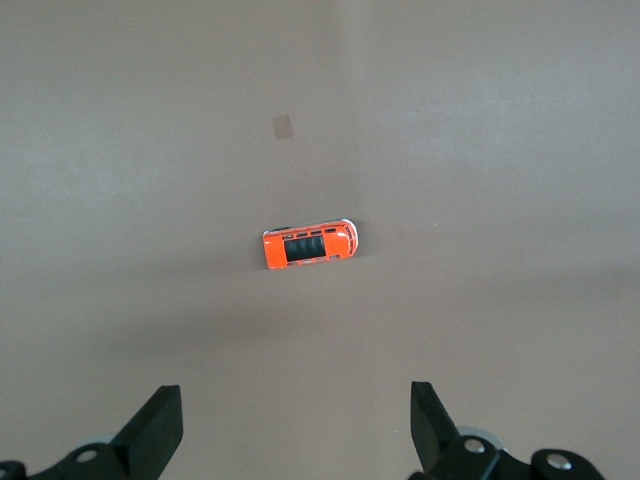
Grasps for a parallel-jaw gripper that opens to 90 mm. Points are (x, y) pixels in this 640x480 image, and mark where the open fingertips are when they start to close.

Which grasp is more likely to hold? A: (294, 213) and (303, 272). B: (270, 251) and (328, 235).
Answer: A

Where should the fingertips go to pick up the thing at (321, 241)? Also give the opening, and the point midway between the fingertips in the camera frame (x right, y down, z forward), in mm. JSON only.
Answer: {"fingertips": [[308, 217], [316, 265]], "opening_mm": 66, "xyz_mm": [-14, -3, 516]}

